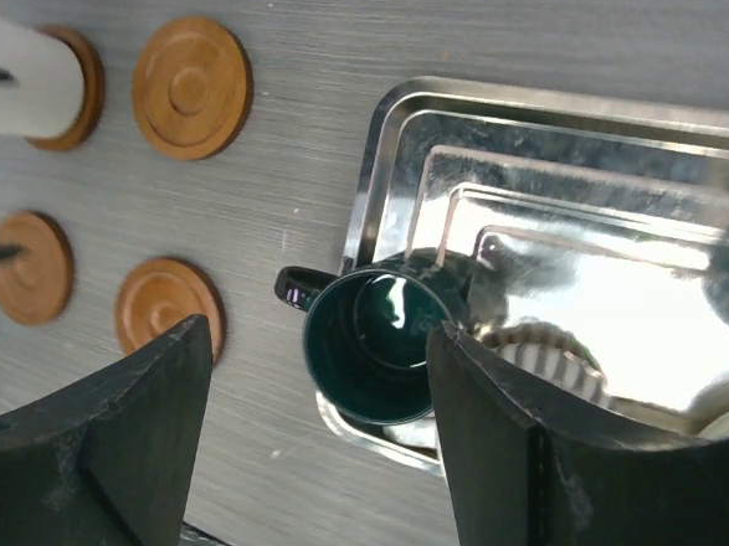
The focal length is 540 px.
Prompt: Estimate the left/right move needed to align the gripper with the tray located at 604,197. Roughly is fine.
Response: right: 17 centimeters

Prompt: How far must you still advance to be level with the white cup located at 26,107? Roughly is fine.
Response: approx. 28 centimeters

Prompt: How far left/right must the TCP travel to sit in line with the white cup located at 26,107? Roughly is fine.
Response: left: 23 centimeters

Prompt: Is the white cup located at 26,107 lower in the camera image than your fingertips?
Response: no

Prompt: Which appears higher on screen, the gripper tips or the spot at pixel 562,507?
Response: the gripper tips

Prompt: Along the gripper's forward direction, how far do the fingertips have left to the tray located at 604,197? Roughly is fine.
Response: approx. 15 centimeters

